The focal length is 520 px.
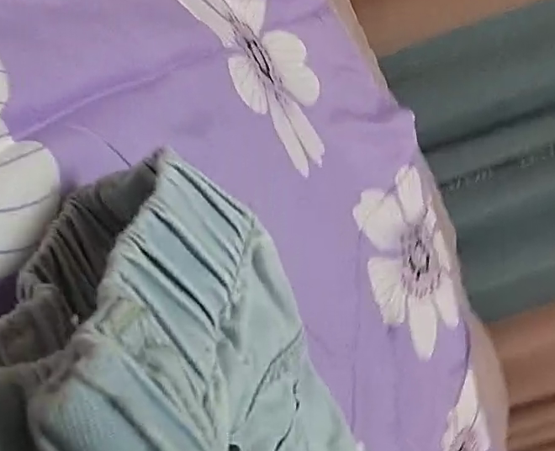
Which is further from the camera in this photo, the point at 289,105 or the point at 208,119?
the point at 289,105

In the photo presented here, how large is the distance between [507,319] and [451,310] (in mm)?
969

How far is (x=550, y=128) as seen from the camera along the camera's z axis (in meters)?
1.300

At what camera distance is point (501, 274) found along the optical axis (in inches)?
57.27

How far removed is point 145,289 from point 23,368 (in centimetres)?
2.8

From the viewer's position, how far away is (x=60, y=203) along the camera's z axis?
139 mm

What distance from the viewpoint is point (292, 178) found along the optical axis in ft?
1.343

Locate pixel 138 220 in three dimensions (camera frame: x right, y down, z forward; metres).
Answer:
(-0.029, -0.001, 0.105)

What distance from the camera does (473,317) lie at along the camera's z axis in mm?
1360

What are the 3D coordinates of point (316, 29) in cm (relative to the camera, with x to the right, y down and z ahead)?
(5.9, -23.9, 60.4)

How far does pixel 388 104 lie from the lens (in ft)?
2.157

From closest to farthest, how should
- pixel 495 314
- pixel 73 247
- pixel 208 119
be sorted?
pixel 73 247 < pixel 208 119 < pixel 495 314

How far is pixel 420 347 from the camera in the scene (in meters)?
0.608

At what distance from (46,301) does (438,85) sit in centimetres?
139.7

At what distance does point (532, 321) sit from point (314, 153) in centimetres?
127.8

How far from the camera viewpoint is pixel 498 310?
4.902 ft

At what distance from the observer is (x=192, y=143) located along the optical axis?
0.821 feet

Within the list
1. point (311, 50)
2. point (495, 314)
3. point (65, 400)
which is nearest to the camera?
point (65, 400)

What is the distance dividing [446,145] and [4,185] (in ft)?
4.575

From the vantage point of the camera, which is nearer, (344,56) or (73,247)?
(73,247)

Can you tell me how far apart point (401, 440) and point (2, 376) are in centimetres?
45.3

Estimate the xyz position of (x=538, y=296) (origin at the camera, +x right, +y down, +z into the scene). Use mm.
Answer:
(832, 171, 1461)

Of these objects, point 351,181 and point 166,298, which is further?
point 351,181
